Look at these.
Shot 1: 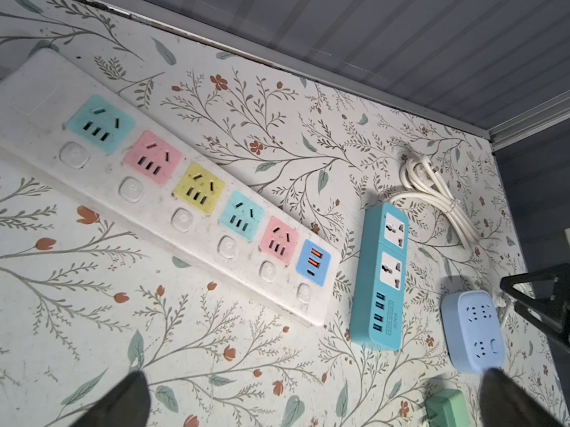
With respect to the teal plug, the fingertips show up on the left side of the frame.
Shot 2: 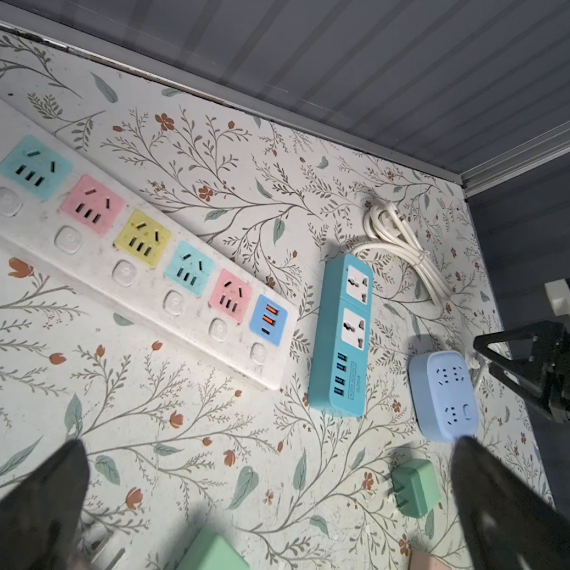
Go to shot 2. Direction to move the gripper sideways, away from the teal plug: left.
